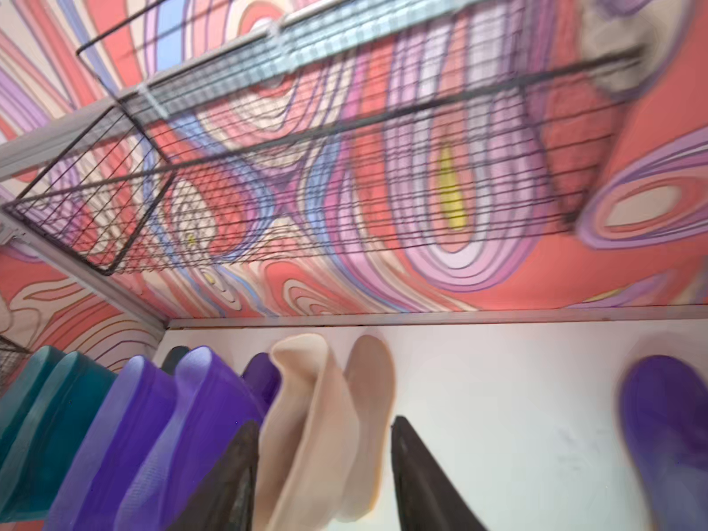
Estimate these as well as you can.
The spot at pixel (450, 267) closer than 820 millimetres to the lens? Answer yes or no. yes
From where this photo was taken, how far away is the spot at pixel (506, 366)? Roughly is fine. 482 millimetres
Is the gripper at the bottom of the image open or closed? Open
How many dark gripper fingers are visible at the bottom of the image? Two
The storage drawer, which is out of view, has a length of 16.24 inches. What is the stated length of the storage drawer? The stated length of the storage drawer is 16.24 inches.
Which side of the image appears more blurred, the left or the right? The right side
What depth would a depth sensor at the camera report for the spot seen at (307, 414)? Roughly is fine. 255 millimetres
